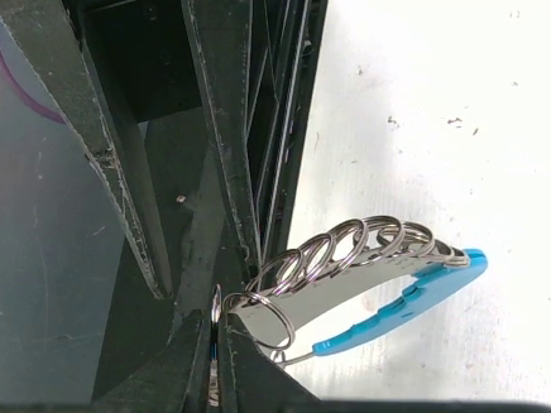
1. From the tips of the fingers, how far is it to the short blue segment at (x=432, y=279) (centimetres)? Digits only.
7.6
